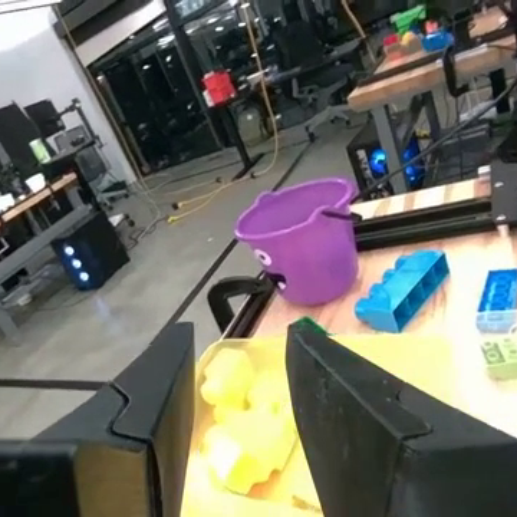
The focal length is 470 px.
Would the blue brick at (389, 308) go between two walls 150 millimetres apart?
yes
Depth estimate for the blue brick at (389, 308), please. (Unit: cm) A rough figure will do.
About 52 centimetres from the camera.
